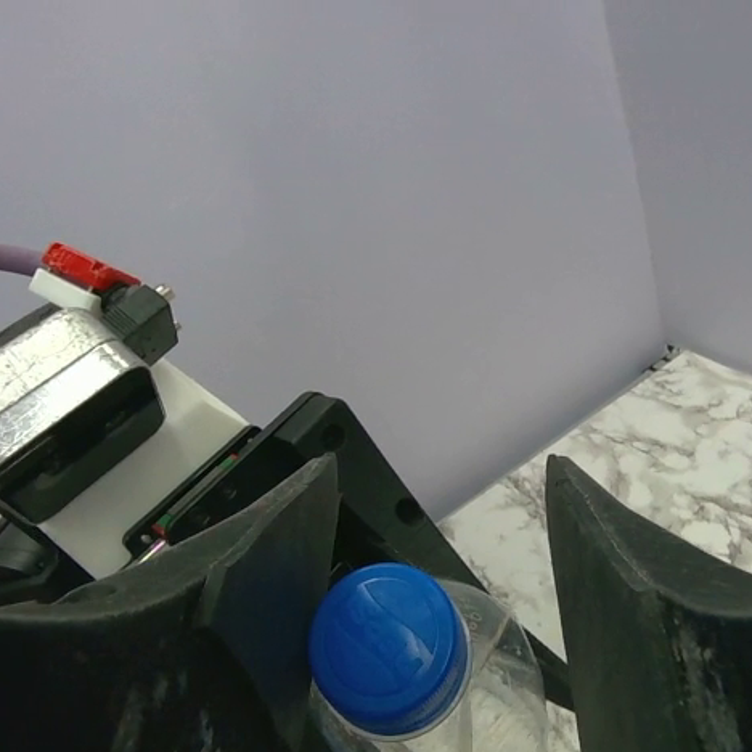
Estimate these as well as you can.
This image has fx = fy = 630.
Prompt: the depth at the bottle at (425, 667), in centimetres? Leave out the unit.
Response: 11.2

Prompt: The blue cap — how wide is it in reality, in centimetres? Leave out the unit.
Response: 2.8

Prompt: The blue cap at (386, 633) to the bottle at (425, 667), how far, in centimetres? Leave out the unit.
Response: 0.9

